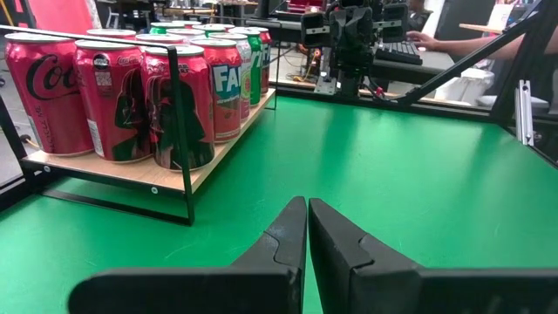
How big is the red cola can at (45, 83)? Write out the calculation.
Physical size ≈ 12.7 cm
Edge pixels: (37, 35), (58, 153)
Size in pixels = √((58 - 37)² + (153 - 35)²) = 120 px
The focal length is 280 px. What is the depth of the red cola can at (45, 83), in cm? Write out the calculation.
Distance = focal length · physical size / size in pixels = 280 · 12.7 / 120 = 29.6 cm
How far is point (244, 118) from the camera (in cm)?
45.0
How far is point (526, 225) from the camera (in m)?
0.369
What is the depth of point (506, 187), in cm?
45.2
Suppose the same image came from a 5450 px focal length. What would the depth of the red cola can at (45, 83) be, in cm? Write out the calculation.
Distance = focal length · physical size / size in pixels = 5450 · 12.7 / 120 = 576.8 cm
